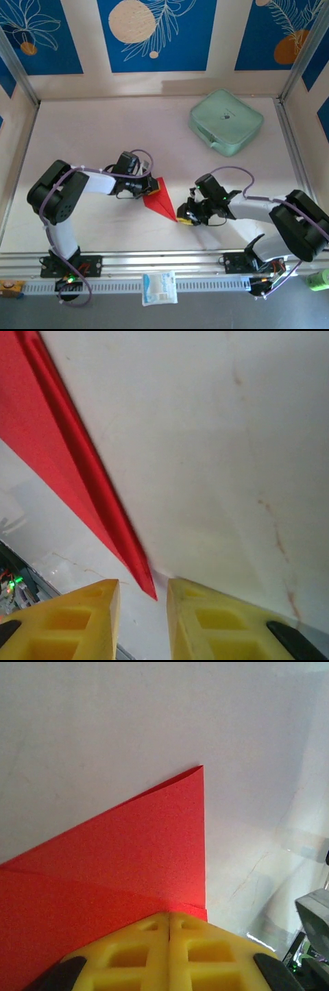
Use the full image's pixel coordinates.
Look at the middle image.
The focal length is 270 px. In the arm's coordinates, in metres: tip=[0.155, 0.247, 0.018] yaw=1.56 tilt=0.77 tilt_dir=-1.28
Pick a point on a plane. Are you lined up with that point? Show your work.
Plane: pixel (59, 447)
Going straight down, the gripper lands at: (161, 574)
Error right in the picture ≈ -0.048 m
Error up in the picture ≈ 0.036 m
Picture right, in the arm's axes = (cos(yaw), sin(yaw)) = (cos(1.56), sin(1.56)) = (0.011, 1.000)
Picture up, in the arm's axes = (-sin(yaw), cos(yaw)) = (-1.000, 0.011)
Move = error right × picture right + error up × picture up = -0.048 × (0.011, 1.000) + 0.036 × (-1.000, 0.011) = (-0.037, -0.048) m
Goal = tip + move = (0.155, 0.247) + (-0.037, -0.048) = (0.118, 0.199) m
Length of the move = √((-0.037)² + (-0.048)²) = 0.061 m
Lined up (within 0.02 m)? 0.061 ≥ 0.02, so no
